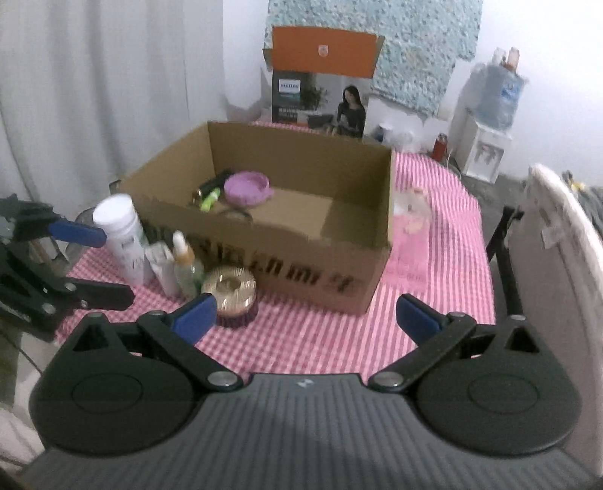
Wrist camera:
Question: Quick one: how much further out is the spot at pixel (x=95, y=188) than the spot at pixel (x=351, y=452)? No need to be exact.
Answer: about 1056 mm

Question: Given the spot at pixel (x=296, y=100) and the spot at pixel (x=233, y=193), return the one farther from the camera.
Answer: the spot at pixel (x=296, y=100)

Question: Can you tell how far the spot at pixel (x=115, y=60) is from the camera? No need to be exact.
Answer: about 875 mm

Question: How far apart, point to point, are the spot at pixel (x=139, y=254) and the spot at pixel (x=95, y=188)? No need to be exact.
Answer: about 1184 mm

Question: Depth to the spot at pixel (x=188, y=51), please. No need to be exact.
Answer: about 1239 mm

